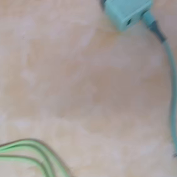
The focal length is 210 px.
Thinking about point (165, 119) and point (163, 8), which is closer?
point (165, 119)

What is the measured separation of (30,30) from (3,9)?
5.6 centimetres

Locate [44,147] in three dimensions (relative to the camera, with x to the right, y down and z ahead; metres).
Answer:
(-0.054, 0.067, 0.244)

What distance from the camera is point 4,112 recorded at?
0.257m

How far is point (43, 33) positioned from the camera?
0.283 m

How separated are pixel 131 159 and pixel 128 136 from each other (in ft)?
0.077

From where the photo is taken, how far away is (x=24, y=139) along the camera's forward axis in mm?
248

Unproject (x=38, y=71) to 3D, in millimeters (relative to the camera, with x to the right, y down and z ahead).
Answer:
(-67, -21, 270)

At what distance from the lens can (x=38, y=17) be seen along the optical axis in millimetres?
289

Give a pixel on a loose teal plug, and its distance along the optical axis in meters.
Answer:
(127, 5), 0.257 meters

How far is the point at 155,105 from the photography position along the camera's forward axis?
25.3cm

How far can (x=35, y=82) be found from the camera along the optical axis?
26.6 centimetres

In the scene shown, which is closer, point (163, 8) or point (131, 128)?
point (131, 128)

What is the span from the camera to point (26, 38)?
0.282 meters

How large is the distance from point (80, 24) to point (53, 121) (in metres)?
0.121

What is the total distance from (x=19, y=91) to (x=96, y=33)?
0.392 ft

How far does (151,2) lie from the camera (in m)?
0.257
